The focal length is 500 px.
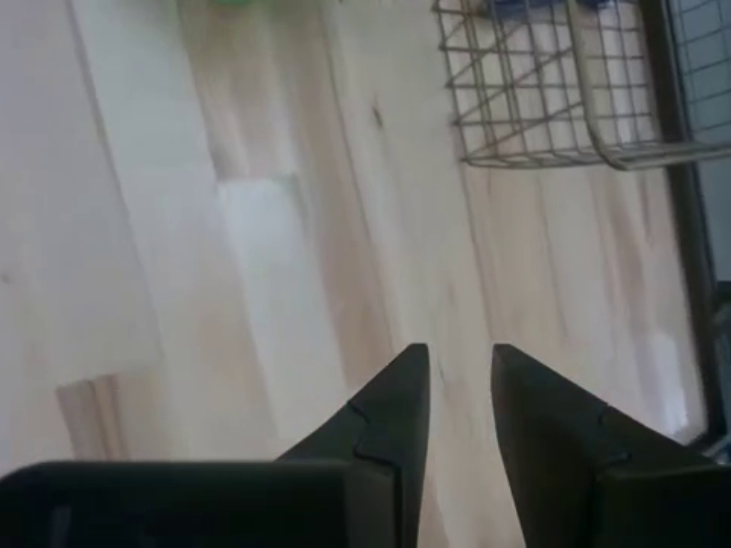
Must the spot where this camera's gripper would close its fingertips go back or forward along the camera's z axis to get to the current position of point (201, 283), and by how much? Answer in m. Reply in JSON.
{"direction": "forward", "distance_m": 0.150}

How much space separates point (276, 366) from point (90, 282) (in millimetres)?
96

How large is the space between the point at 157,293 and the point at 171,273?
0.011 m

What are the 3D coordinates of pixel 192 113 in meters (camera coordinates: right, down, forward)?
(-0.086, -0.081, 0.259)

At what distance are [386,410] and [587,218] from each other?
14.32 inches

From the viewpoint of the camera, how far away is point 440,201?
322mm

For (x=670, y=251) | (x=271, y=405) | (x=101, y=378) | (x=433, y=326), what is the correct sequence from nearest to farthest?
(x=101, y=378)
(x=271, y=405)
(x=433, y=326)
(x=670, y=251)

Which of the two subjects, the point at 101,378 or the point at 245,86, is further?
the point at 245,86

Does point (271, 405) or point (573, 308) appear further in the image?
point (573, 308)

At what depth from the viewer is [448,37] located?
0.329m

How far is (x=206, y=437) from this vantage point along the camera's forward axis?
0.833 ft

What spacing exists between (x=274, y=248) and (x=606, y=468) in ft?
0.770

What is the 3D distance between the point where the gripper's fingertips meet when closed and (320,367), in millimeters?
183

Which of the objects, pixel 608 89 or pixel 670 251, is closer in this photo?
pixel 608 89

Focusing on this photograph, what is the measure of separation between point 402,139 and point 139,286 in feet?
0.567

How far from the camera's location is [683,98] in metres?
0.425

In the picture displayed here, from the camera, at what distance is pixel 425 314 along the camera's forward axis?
1.027 ft

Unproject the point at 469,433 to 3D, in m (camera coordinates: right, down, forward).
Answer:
(0.070, 0.106, 0.323)

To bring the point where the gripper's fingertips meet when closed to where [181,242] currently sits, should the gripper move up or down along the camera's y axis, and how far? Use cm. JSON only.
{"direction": "up", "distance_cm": 3.5}

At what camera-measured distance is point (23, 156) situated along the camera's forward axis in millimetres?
228

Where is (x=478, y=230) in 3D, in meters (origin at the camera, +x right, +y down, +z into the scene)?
(0.079, -0.030, 0.335)

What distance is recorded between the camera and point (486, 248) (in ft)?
1.104

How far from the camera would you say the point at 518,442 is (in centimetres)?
8.3

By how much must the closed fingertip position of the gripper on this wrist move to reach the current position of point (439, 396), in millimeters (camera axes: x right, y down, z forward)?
(26, 59, 206)

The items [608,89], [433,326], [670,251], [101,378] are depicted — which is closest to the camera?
[101,378]

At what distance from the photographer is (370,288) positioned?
29.7cm

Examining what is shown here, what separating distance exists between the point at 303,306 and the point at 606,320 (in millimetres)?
257
